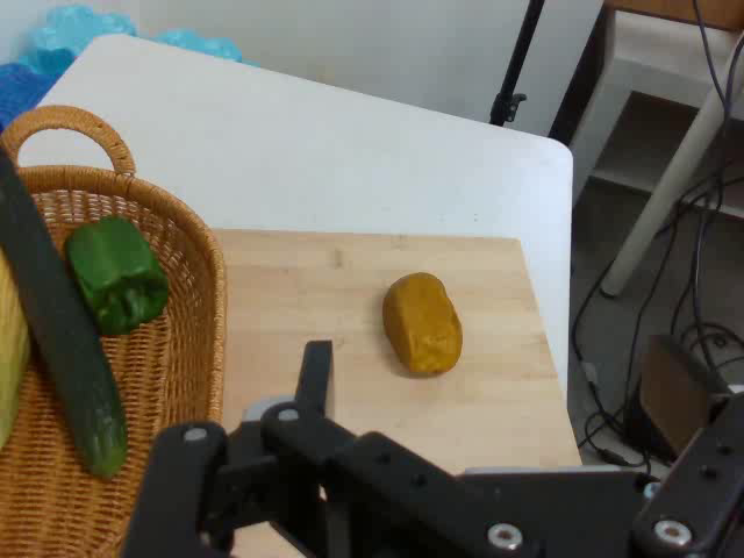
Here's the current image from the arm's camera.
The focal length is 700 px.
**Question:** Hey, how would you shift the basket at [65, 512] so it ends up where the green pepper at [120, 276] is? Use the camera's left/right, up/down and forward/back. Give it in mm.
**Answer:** right 18, up 162 and forward 52

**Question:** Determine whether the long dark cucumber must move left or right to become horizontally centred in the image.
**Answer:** right

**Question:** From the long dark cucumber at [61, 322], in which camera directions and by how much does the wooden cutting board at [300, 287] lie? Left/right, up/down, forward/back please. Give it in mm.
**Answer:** right 158, up 23 and forward 131

